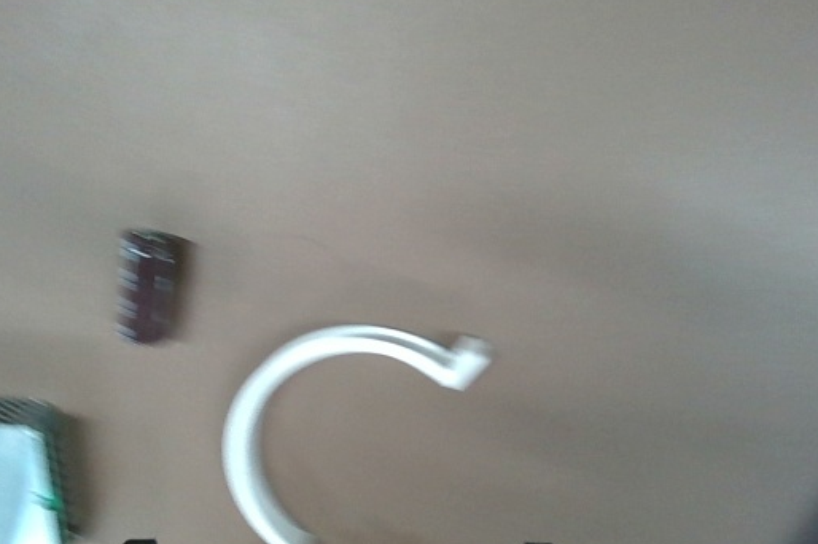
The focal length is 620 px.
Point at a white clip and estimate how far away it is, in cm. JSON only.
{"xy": [245, 433], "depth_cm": 37.4}
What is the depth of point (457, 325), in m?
0.36
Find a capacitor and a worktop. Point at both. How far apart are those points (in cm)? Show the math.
Capacitor: pixel (151, 287), depth ≈ 34.7 cm
Worktop: pixel (580, 159), depth ≈ 32.4 cm
Gap in the image plane ≈ 24.3 cm
Depth gap = 34.7 - 32.4 = 2.3 cm
Straight-line distance = √(gap in the image plane² + depth gap²) = √(24.3² + 2.3²) = 24.4 cm
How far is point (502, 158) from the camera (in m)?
0.33
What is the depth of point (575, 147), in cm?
32.3
